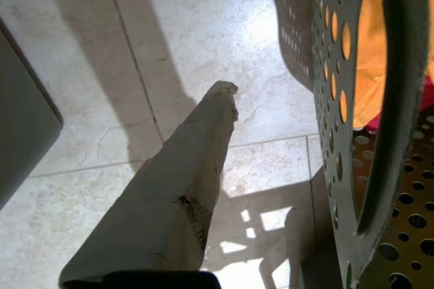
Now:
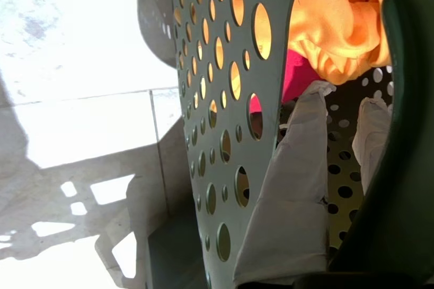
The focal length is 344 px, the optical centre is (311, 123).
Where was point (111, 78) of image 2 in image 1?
[279, 126]
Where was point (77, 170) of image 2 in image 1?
[252, 200]
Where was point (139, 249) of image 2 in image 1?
[292, 275]
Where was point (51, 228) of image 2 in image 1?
[232, 247]
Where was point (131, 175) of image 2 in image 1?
[289, 207]
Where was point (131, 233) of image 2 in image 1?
[287, 260]
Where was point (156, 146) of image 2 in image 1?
[309, 183]
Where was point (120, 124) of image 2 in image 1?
[283, 163]
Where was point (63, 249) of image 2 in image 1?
[238, 266]
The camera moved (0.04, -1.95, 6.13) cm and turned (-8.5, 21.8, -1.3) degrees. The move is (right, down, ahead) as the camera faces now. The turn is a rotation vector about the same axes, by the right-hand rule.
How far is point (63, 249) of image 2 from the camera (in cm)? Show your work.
Same point in image 1: (238, 266)
Lens distortion: small
Corrected for the turn = (238, 266) rotated by (8.5, -21.8, 1.3) degrees = (86, 224)
Parallax in y = 224 - 249 = -25 px
Pixels from centre = 224 - 123 = 101 px
Depth = (focal length * move down - pixels from centre * move ahead) / parallax = (344 * (-1.95) - 101 * 6.13) / (-25) = (-670.8 - 619.13) / (-25) = -1289.93 / (-25) = 51.6 cm
